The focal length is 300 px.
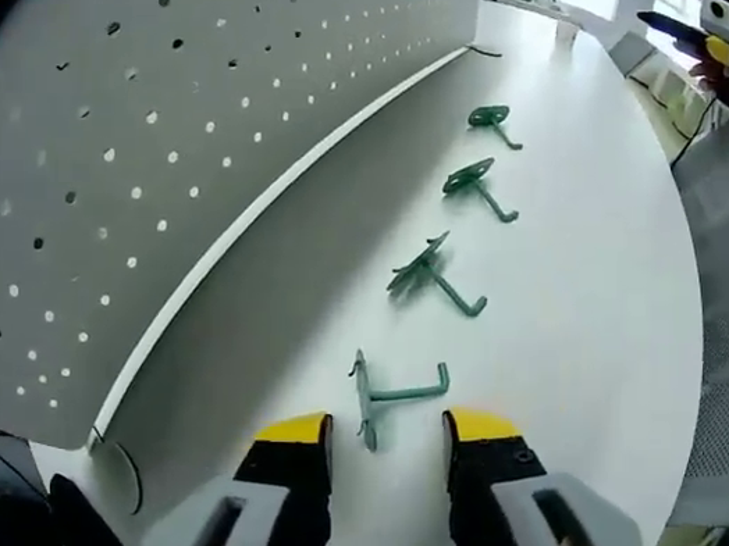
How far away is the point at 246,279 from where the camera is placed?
0.167 m

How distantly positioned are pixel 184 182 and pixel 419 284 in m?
0.140

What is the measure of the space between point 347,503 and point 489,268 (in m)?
0.144

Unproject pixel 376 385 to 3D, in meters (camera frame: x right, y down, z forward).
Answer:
(0.005, 0.053, 0.130)

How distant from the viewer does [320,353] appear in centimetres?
14.1

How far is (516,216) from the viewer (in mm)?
173

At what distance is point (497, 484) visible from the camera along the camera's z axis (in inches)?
2.28

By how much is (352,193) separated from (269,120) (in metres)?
0.076

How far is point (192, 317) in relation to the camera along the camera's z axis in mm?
157

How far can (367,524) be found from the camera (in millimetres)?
96

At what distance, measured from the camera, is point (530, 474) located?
58 mm

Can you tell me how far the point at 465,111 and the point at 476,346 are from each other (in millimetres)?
231

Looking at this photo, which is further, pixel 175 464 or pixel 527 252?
pixel 527 252

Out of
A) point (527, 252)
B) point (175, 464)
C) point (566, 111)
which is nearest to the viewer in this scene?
point (175, 464)

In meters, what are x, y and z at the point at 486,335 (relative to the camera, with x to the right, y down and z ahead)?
(0.061, 0.032, 0.137)

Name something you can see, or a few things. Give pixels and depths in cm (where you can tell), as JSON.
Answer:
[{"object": "table", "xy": [590, 285], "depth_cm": 14.3}, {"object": "perforated panel", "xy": [145, 104]}]

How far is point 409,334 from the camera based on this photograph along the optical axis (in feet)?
0.466

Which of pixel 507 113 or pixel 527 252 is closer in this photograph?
pixel 527 252
